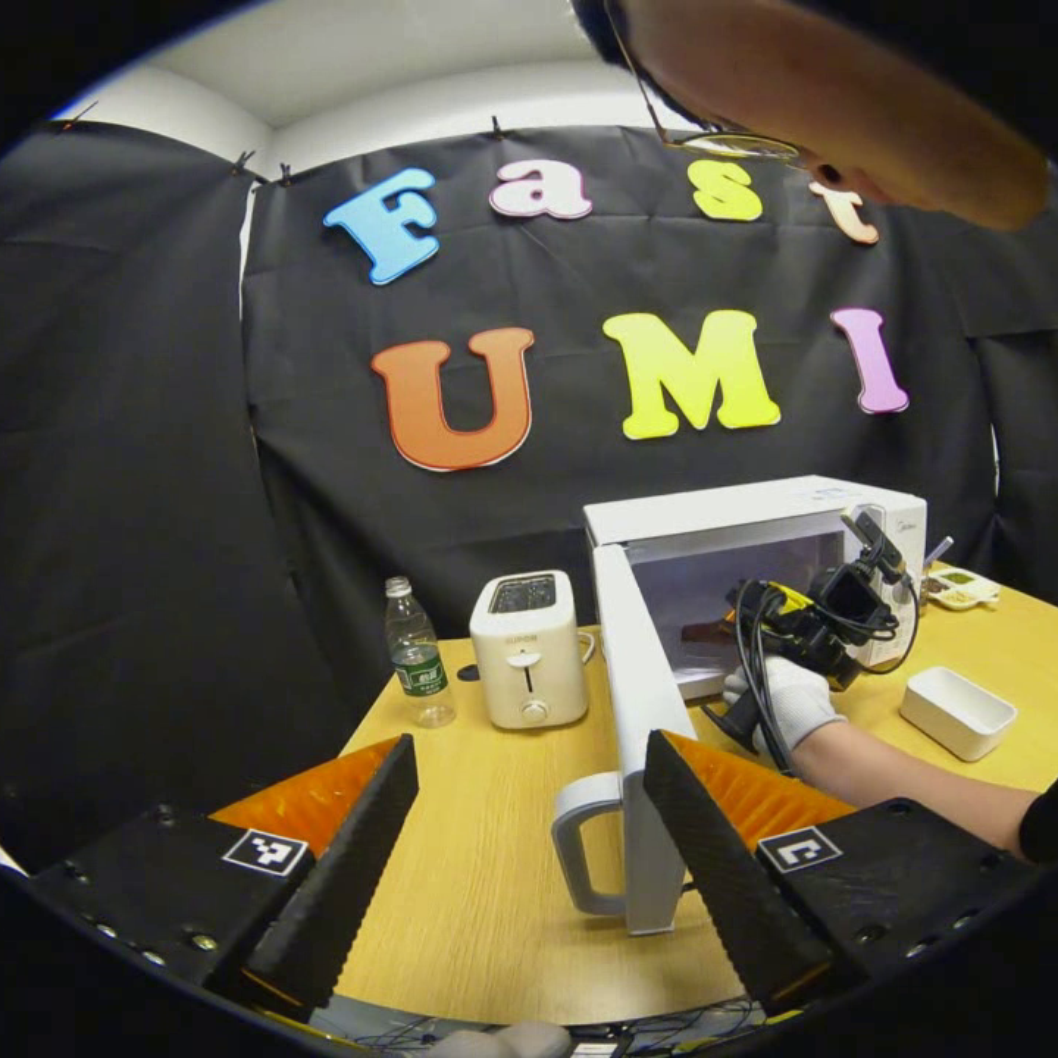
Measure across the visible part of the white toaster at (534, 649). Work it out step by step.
True size ≈ 11.0 cm
Edge pixels: (476, 659), (579, 642)
Size in the image = sqrt((579 - 476)^2 + (659 - 642)^2) = 104 px
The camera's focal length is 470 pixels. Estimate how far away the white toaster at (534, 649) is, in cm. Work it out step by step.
Depth = focal length * true size / size in the image = 470 * 11.0 / 104 = 49.7 cm
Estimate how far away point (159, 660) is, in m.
0.516
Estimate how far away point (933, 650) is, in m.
0.456
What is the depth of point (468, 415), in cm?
80.1
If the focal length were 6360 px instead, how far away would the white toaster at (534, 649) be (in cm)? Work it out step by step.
Depth = focal length * true size / size in the image = 6360 * 11.0 / 104 = 672.7 cm
